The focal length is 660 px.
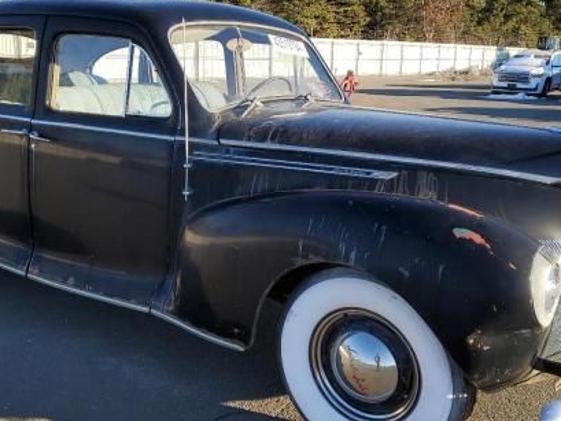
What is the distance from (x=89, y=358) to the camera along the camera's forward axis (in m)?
3.35

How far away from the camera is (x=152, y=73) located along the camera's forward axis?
3238mm

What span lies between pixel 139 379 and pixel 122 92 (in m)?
1.42

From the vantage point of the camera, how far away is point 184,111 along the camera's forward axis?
311cm

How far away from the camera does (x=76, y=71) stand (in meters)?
3.54

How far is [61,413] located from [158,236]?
2.93 feet

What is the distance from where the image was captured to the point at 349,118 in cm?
314

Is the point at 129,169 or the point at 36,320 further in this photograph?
the point at 36,320

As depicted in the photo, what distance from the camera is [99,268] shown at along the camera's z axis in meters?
3.39

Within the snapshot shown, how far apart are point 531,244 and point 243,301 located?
1.15m

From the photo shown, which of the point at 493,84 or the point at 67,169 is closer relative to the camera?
the point at 67,169

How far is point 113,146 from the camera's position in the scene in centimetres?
326

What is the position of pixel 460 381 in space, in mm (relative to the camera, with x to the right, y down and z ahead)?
(641, 612, 2396)

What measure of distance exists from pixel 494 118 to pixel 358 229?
13.8m

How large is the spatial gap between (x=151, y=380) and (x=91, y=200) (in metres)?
0.95

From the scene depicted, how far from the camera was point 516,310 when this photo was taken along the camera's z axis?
88.8 inches

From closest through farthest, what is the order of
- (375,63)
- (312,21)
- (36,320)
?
1. (36,320)
2. (375,63)
3. (312,21)

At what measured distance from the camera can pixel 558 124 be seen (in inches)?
575

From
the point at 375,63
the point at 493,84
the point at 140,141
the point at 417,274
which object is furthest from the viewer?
the point at 375,63

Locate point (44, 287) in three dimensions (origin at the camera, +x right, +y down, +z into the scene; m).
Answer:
(-1.54, 0.50, 4.29)

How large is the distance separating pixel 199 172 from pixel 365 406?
1250mm

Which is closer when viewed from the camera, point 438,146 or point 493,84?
point 438,146

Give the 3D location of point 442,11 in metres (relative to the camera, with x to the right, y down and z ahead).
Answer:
(13.34, -16.43, 55.03)
